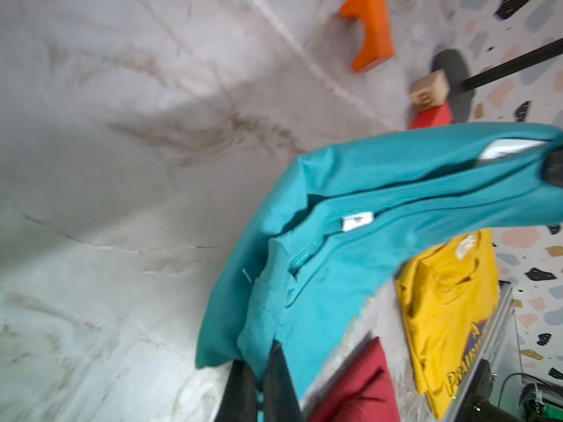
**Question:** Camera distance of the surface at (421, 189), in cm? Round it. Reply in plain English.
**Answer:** The z-distance from the camera to the surface at (421, 189) is 15 cm.

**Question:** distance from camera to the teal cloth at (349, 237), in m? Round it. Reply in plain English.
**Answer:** The teal cloth at (349, 237) sits 0.16 m from the camera.

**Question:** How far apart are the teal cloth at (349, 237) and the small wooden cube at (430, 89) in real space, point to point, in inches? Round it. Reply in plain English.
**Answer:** A straight line from the teal cloth at (349, 237) to the small wooden cube at (430, 89) would be 10 in long.

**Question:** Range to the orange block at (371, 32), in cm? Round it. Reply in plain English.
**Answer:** The range from the camera to the orange block at (371, 32) is 23 cm.

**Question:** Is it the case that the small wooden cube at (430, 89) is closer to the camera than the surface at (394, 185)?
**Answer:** No.

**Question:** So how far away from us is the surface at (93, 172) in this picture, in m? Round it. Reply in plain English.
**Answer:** The camera is separated from the surface at (93, 172) by 0.12 m.

